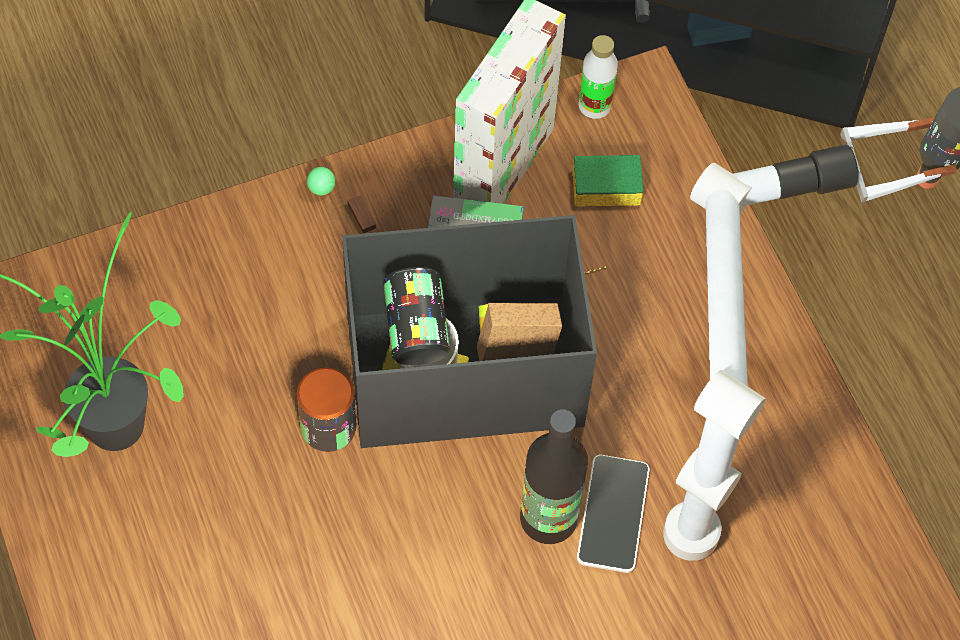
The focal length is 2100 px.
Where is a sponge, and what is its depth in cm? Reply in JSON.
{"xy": [607, 180], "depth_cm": 293.5}
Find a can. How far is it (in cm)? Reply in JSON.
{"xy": [326, 409], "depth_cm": 268.3}
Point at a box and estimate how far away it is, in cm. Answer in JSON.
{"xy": [508, 105], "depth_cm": 271.8}
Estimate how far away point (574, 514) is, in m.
2.666
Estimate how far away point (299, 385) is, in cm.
270.0
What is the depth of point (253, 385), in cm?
281.8
